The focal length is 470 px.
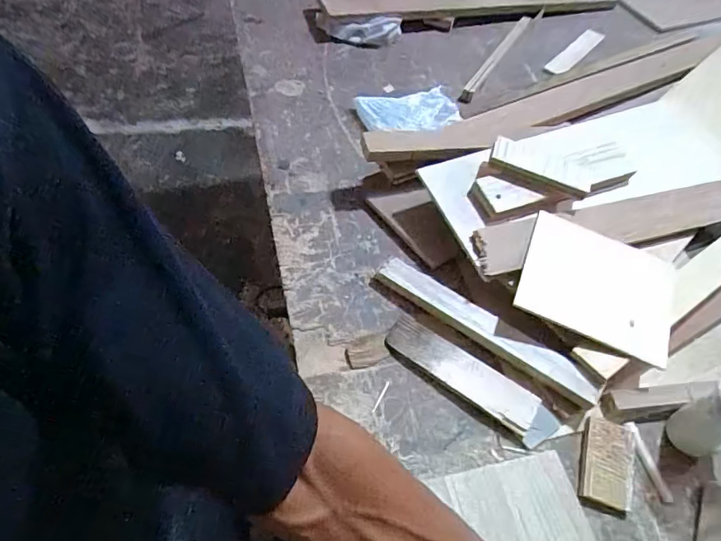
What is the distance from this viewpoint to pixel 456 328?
0.522m

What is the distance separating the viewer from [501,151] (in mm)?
582

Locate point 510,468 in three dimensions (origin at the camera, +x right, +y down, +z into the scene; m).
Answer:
(0.140, 0.186, 0.433)

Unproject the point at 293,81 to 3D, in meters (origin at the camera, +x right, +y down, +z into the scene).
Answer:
(-0.114, -0.320, 0.806)

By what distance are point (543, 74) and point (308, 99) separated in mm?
421

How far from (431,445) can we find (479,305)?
167mm

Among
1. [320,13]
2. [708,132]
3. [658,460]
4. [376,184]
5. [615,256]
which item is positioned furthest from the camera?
[320,13]

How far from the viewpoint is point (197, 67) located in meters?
2.531

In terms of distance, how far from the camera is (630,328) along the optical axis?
49.7cm

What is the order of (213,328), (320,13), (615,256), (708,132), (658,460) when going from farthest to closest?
(320,13) → (708,132) → (615,256) → (658,460) → (213,328)

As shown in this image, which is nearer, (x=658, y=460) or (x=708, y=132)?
(x=658, y=460)

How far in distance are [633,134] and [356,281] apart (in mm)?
442

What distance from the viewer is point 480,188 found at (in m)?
0.564

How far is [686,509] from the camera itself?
1.460ft

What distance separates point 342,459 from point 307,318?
28.2 cm

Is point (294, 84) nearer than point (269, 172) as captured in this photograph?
No

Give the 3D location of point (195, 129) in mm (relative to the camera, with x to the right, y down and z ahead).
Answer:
(-814, -693, 2313)

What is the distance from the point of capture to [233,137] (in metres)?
2.212

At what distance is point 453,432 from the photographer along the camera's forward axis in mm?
468

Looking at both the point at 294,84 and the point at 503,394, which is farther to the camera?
the point at 294,84

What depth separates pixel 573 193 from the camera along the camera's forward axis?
0.585m

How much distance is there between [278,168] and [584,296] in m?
0.436

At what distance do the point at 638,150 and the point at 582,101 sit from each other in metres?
0.147
